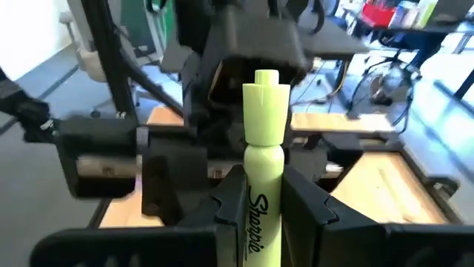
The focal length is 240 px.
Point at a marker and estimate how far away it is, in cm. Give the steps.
Position in the image: (261, 185)
Edge pixels: (244, 168), (284, 168)
Apparent size = 284 - 244 = 40 px
True size ~ 1.6 cm
Distance = focal length * true size / apparent size = 240 * 1.6 / 40 = 9.6 cm
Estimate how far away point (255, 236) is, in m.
0.096
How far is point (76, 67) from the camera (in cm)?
286.8
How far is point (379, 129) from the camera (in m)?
0.737
